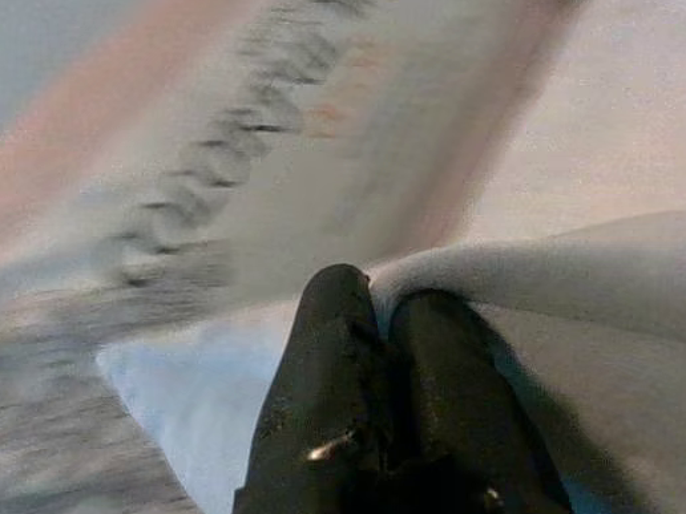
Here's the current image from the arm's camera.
Depth reading at the point at (444, 271)? Report lengths in mm.
Answer:
86
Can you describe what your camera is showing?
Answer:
My black gripper is at a pale cloth with a light blue part, and behind it are a blurry pale surface with pinkish bands and dark markings and a streaky grey area.
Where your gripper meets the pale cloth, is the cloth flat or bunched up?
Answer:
Bunched up into a fold
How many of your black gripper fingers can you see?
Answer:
I can see two black gripper fingers.
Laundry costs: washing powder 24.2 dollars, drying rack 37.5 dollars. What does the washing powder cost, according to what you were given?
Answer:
The washing powder costs 24.2 dollars.
